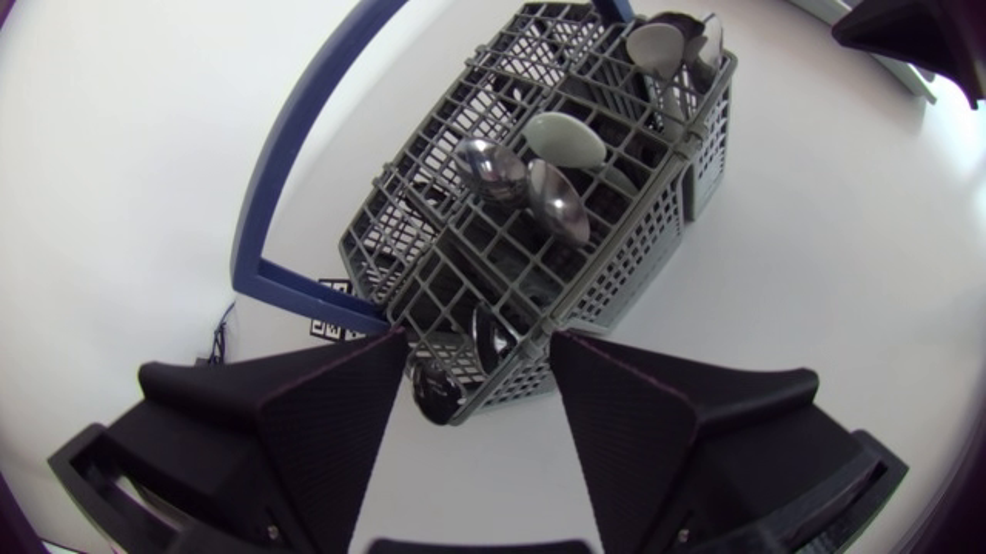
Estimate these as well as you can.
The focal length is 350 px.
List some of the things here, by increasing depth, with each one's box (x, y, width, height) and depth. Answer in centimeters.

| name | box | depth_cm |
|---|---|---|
| metal spoon | [522, 112, 114, 85] | 10.2 |
| metal spoon | [528, 159, 62, 89] | 11.1 |
| metal spoon | [689, 14, 34, 80] | 11.3 |
| metal spoon | [625, 23, 59, 117] | 11.6 |
| metal spoon | [453, 137, 74, 68] | 13.1 |
| metal spoon | [471, 303, 48, 72] | 13.8 |
| gray plastic cutlery basket | [340, 3, 396, 422] | 18.9 |

